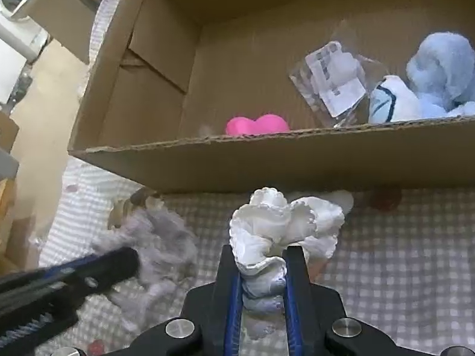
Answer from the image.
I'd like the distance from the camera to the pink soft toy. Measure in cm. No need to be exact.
25 cm
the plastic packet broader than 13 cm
nope
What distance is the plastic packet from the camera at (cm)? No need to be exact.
25 cm
